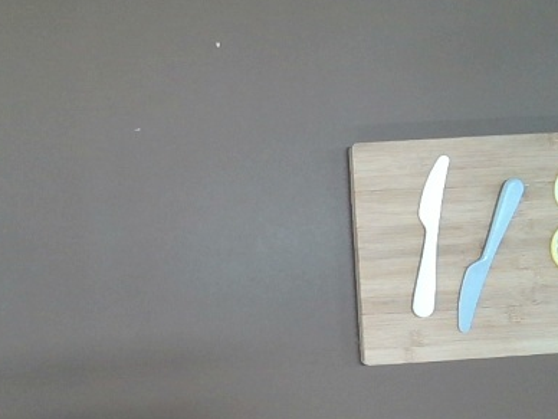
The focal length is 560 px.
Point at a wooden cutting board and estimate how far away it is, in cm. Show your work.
Pixel: (538, 310)
Opposite edges: (499, 135), (511, 354)
Size in the image = √((511 - 499)² + (354 - 135)²) = 219 px
Physical size ≈ 23.6 cm
Distance from the camera = focal length · physical size / size in the image = 560 · 23.6 / 219 = 60.3 cm
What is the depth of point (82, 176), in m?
0.600
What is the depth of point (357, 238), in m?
0.593
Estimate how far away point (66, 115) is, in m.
0.599
